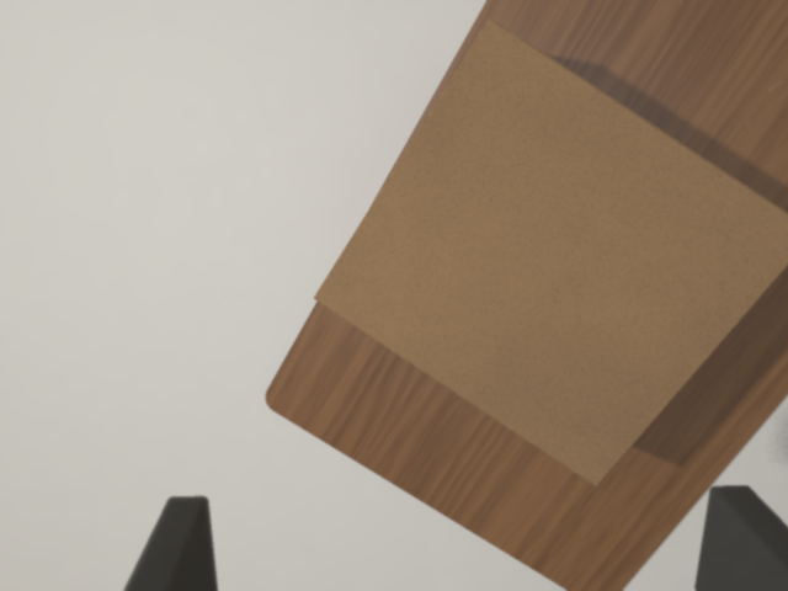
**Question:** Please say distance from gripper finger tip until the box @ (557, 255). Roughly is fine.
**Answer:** Around 6 in

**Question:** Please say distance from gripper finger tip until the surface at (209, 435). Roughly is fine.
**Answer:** Around 10 in

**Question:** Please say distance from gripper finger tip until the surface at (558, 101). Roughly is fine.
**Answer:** Around 6 in

